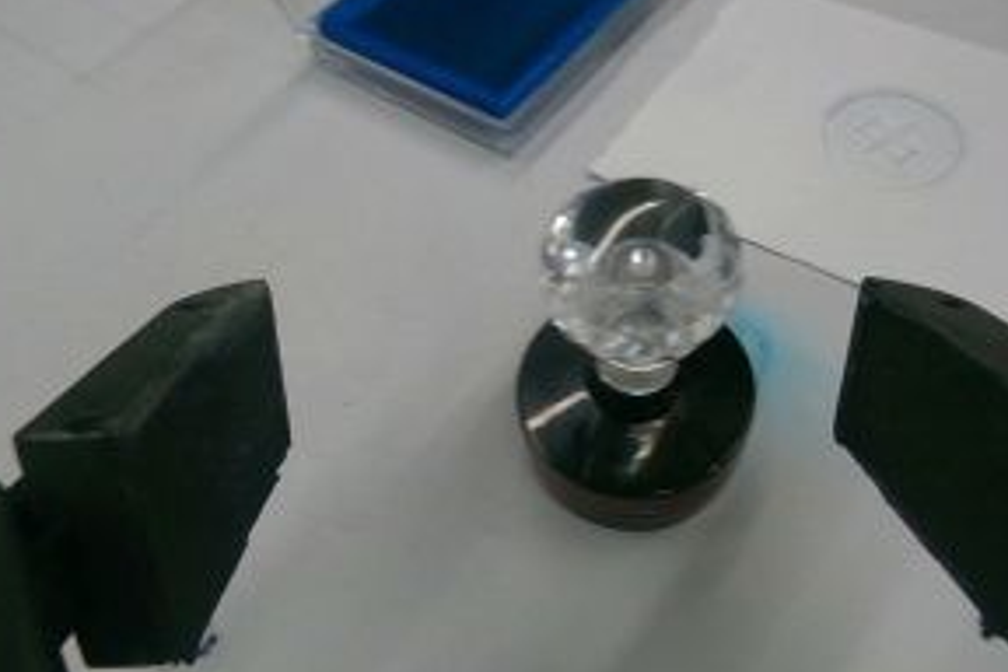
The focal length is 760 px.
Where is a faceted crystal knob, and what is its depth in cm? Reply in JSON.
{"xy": [642, 243], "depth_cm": 12.3}
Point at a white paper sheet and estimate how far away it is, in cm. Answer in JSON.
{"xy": [936, 162], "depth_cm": 21.8}
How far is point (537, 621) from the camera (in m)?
0.166
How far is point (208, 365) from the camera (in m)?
0.084
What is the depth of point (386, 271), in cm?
21.9
